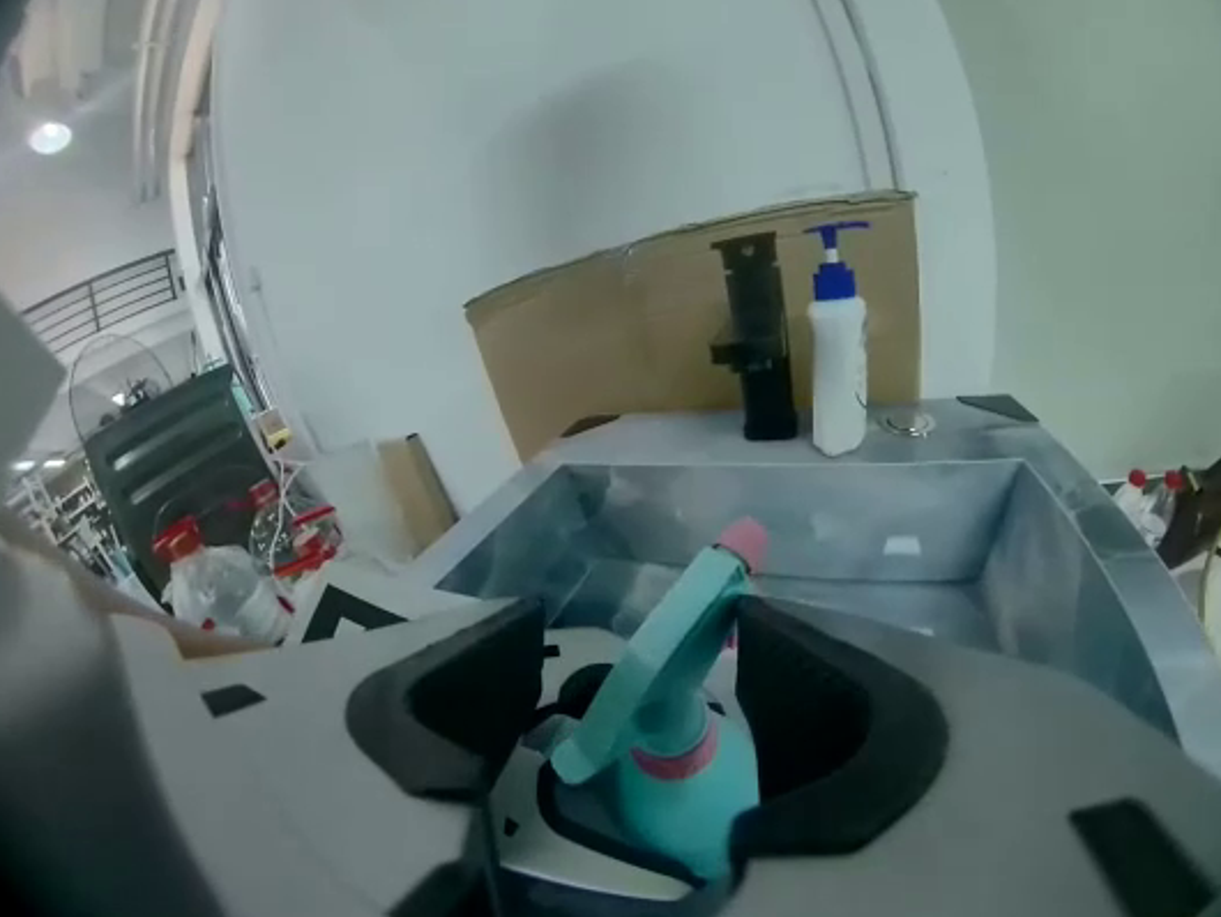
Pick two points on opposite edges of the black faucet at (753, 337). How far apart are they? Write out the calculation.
Physical span ≈ 3.2 cm
Edge pixels: (727, 341), (786, 334)
Span in the image = √((786 - 727)² + (341 - 334)²) = 59 px
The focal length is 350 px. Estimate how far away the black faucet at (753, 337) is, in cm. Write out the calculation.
Distance from the camera = focal length × physical span / span in the image = 350 × 3.2 / 59 = 19.0 cm
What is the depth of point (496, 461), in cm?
67.2
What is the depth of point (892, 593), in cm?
25.8
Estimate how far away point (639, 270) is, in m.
0.383
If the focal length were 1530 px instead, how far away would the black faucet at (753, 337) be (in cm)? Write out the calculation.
Distance from the camera = focal length × physical span / span in the image = 1530 × 3.2 / 59 = 83.0 cm
